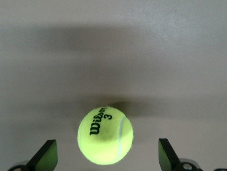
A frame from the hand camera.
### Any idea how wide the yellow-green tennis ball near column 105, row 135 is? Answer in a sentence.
That'd be about 6.7 centimetres.

